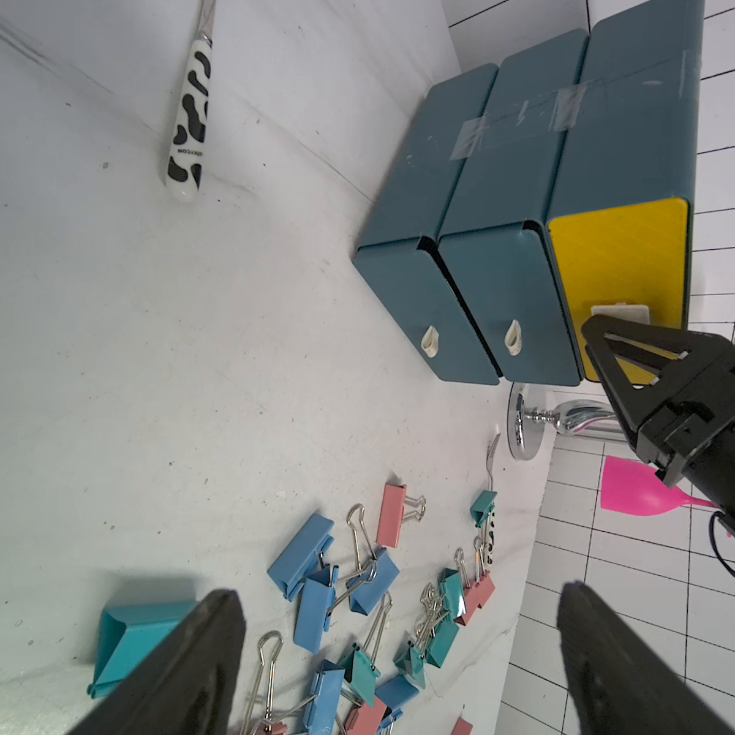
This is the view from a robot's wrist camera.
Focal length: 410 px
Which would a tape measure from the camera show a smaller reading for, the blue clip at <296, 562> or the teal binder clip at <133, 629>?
the teal binder clip
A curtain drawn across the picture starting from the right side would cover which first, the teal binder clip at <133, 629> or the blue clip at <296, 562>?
the blue clip
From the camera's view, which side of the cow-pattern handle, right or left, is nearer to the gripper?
right
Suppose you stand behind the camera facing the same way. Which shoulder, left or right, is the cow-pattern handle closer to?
left
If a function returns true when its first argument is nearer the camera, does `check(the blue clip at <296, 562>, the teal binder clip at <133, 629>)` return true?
no
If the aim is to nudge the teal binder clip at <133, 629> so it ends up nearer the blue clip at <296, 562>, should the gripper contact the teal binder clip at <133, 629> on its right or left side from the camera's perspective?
left
